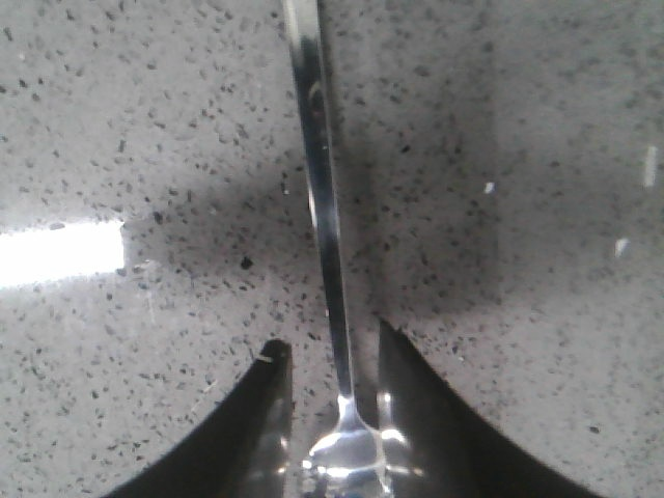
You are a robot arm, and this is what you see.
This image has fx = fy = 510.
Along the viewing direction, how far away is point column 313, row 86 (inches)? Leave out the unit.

5.4

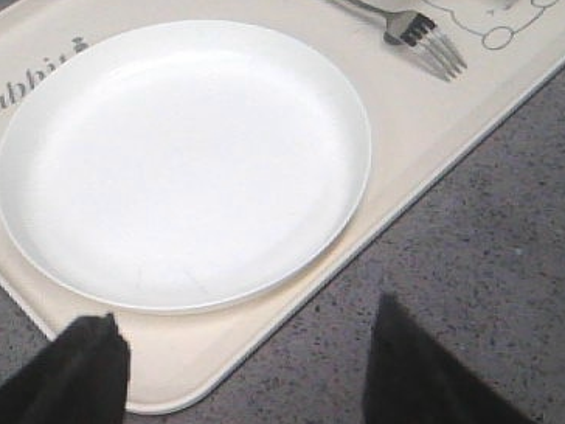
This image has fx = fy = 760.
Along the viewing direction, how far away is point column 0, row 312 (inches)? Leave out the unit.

13.5

